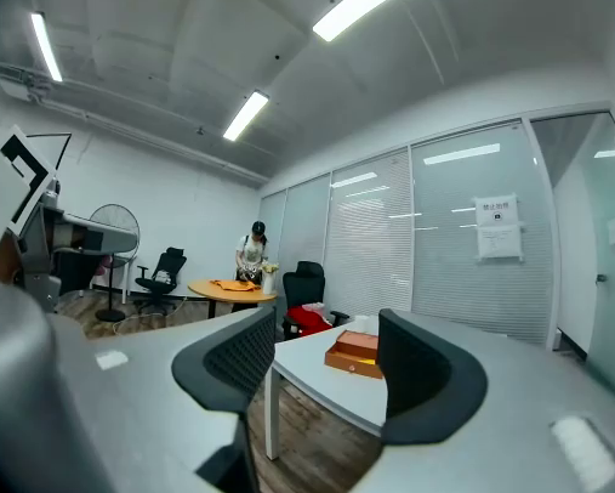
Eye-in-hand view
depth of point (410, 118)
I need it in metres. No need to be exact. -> ~1.4 m
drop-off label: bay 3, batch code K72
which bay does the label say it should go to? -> bay 3
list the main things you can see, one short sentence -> I can see a person at a round table, office chairs, a standing fan, a white desk with an open box on it, and paper notices on the glass.
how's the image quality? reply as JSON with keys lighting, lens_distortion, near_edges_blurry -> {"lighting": "overhead strip lights", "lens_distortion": true, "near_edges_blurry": true}
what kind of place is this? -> It's an office-like room with a wood-look floor and a wall of glass panels with blinds.
